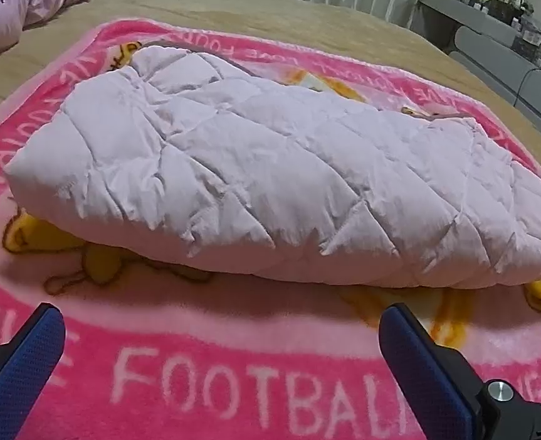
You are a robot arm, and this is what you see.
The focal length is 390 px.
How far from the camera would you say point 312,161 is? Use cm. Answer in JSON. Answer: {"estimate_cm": 29.3}
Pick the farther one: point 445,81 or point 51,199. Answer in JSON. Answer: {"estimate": "point 445,81"}
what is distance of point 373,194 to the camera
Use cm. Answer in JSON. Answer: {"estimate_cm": 29.3}
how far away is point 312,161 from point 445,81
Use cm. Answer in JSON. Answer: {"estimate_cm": 101.0}
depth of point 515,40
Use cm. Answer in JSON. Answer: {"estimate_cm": 200.8}
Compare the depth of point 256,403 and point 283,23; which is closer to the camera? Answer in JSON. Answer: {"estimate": "point 256,403"}
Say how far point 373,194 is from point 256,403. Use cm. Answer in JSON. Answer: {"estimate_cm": 17.6}
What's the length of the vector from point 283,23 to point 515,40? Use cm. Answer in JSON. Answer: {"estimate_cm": 193.2}
